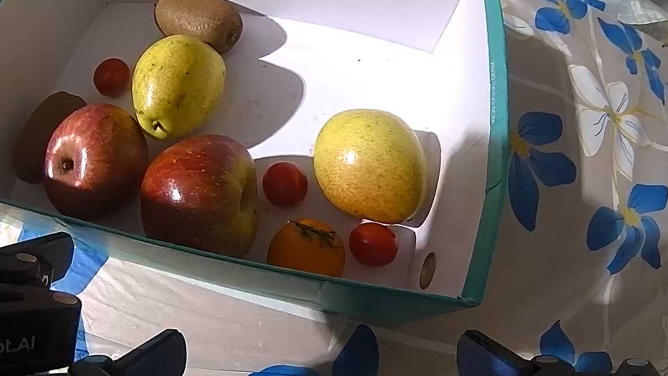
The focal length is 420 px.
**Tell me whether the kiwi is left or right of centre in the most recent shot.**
left

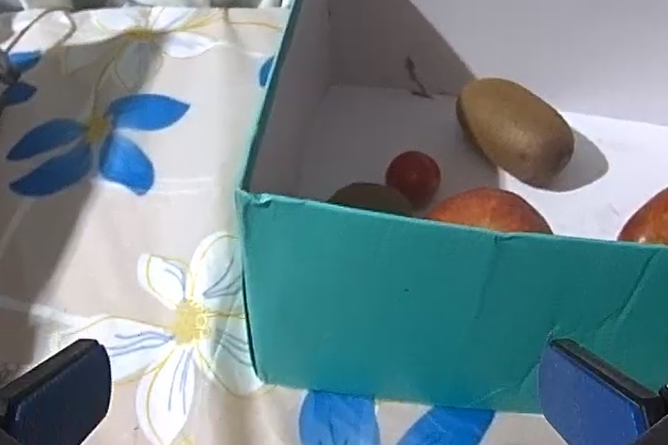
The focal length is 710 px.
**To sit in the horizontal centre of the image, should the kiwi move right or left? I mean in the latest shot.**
left

